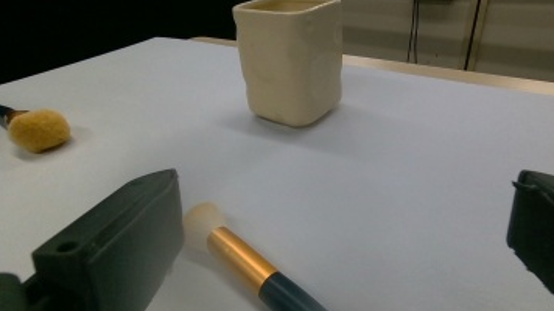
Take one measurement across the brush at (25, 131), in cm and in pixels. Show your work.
Actual size ≈ 3.7 cm
Opposite edges: (23, 149), (28, 110)
Size in the image = √((28 - 23)² + (149 - 110)²) = 39 px
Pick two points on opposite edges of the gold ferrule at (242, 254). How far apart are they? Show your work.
Actual size ≈ 1.4 cm
Opposite edges: (231, 266), (249, 247)
Size in the image = √((249 - 231)² + (266 - 247)²) = 26 px
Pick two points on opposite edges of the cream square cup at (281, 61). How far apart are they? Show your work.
Actual size ≈ 9.5 cm
Opposite edges: (242, 67), (341, 52)
Size in the image = √((341 - 242)² + (67 - 52)²) = 100 px
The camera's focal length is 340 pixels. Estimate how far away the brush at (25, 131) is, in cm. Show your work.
Depth = focal length × actual size / size in the image = 340 × 3.7 / 39 = 32.3 cm
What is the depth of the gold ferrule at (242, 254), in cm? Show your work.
Depth = focal length × actual size / size in the image = 340 × 1.4 / 26 = 18.3 cm
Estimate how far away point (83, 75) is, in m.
0.510
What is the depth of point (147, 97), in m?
0.422
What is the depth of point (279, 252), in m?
0.205
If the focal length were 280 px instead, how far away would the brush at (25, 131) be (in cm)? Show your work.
Depth = focal length × actual size / size in the image = 280 × 3.7 / 39 = 26.6 cm
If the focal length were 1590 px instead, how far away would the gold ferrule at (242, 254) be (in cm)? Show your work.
Depth = focal length × actual size / size in the image = 1590 × 1.4 / 26 = 85.6 cm
